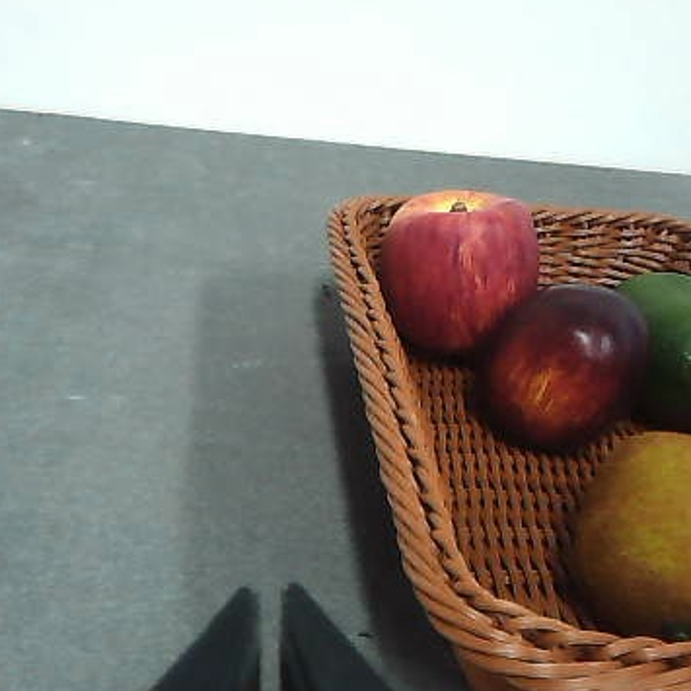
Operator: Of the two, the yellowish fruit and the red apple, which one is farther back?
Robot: The red apple.
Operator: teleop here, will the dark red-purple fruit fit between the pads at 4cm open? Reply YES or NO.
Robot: NO.
